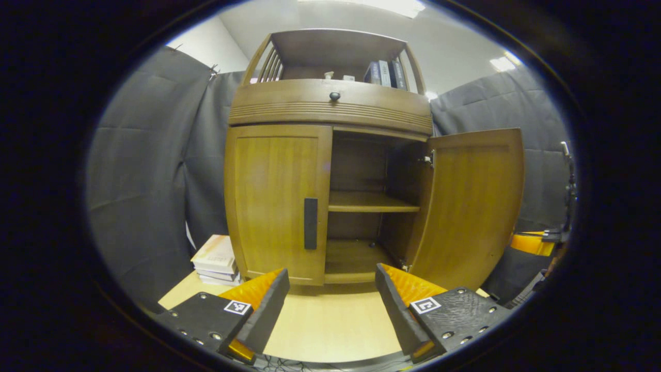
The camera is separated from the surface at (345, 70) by 0.671 m.
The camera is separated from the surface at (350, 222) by 0.831 m.
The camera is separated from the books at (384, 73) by 0.479 m.
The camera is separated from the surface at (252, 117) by 0.365 m.
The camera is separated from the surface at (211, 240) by 0.603 m.
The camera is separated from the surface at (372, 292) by 0.514 m.
